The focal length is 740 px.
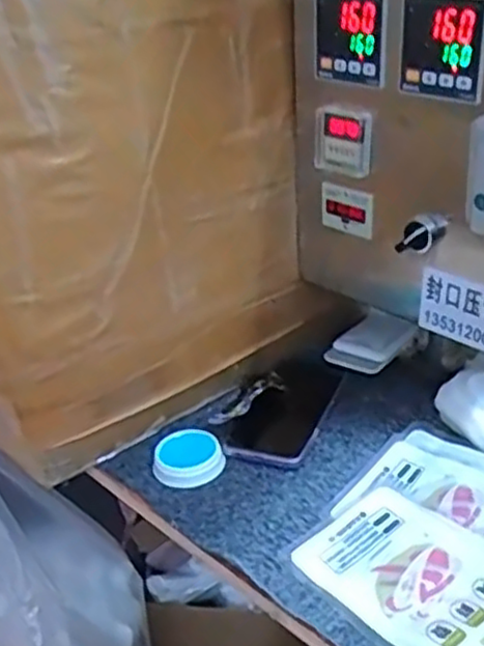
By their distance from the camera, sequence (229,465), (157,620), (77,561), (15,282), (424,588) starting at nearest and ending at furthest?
1. (424,588)
2. (15,282)
3. (229,465)
4. (77,561)
5. (157,620)

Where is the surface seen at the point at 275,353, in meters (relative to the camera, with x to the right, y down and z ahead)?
(0.034, 0.031, 0.752)

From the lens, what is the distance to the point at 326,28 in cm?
58.7

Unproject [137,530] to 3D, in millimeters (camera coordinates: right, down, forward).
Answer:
(-181, 360, 1278)

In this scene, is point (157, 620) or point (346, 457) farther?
point (157, 620)

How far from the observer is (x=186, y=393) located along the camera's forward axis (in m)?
0.697

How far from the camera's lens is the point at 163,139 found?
57.7cm

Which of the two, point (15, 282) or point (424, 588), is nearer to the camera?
point (424, 588)

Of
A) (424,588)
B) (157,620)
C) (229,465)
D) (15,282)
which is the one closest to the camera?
(424,588)

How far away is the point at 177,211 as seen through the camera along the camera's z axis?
618 mm

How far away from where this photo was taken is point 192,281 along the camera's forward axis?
0.656 metres

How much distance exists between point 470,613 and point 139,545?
87.3 cm

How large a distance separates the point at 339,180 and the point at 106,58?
21.5 centimetres

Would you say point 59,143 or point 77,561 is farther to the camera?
point 77,561

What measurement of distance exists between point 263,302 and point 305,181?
0.120 metres

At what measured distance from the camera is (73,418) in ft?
2.083

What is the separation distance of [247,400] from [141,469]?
11.7cm

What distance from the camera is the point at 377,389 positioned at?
0.721 metres

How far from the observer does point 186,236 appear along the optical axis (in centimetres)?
63.4

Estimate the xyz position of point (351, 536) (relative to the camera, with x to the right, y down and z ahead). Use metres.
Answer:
(0.086, 0.167, 0.563)

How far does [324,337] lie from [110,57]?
374 millimetres

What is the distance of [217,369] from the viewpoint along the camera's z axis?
0.712 m

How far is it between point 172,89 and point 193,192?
0.285ft
